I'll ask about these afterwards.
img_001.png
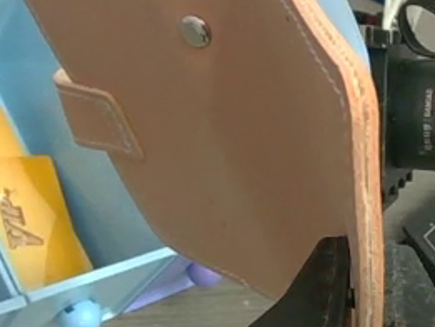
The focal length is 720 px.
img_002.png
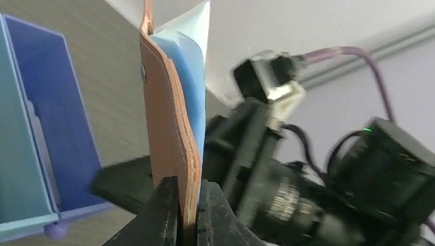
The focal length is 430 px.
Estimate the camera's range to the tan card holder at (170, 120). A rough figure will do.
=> 5 inches.
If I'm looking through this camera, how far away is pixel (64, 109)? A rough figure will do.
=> 15 inches.
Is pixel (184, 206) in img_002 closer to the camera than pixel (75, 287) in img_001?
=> Yes.
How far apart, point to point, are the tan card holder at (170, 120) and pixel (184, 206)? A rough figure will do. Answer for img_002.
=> 1 inch.
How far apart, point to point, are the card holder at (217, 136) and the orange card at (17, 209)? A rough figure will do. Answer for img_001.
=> 9 inches.
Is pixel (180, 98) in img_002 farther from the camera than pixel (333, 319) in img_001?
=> Yes.
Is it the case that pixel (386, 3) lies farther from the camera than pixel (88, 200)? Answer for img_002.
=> Yes.
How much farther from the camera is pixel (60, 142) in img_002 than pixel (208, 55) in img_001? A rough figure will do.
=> 9 inches.
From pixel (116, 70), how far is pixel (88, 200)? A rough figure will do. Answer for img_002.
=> 11 inches.
